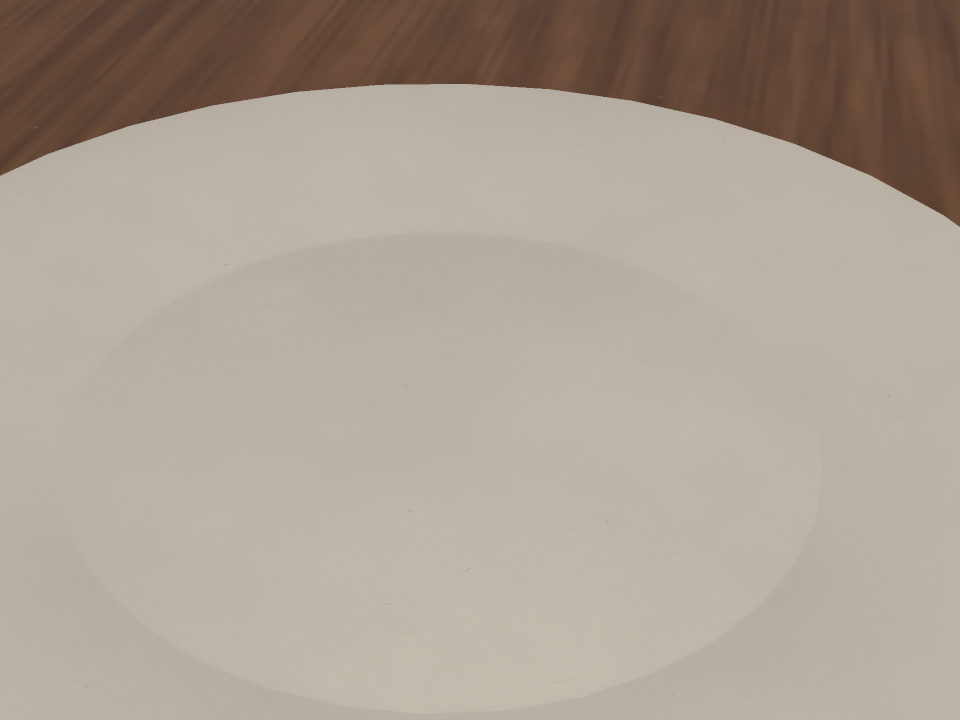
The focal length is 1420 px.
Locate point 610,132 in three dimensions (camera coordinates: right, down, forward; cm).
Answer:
(3.0, -5.2, 32.6)

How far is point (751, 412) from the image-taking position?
0.26 m

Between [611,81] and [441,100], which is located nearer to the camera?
[441,100]

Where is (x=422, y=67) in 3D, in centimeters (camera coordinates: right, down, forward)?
(-1.6, -8.0, 38.7)

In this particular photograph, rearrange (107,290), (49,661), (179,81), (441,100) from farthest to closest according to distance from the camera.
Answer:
(179,81)
(441,100)
(107,290)
(49,661)

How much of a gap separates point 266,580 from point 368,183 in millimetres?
120

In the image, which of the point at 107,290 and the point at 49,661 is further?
the point at 107,290

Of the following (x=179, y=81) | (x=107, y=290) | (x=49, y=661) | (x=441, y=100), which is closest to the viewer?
(x=49, y=661)

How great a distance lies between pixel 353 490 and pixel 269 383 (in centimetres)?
3.5

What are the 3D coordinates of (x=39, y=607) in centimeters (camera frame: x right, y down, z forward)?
(-6.5, 3.6, 20.9)

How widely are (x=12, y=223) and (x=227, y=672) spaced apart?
0.410 ft

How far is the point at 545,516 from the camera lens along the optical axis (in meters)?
0.23

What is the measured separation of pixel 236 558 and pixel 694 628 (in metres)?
0.07

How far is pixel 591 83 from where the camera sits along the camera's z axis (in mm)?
381

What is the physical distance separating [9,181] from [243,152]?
51 mm

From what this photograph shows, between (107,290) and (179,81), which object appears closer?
(107,290)

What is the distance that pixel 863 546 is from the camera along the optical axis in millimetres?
224

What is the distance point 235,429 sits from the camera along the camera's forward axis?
0.821ft

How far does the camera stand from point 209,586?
0.717 ft

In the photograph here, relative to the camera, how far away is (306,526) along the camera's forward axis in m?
0.23

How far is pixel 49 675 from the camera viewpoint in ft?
0.64

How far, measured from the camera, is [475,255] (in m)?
0.30
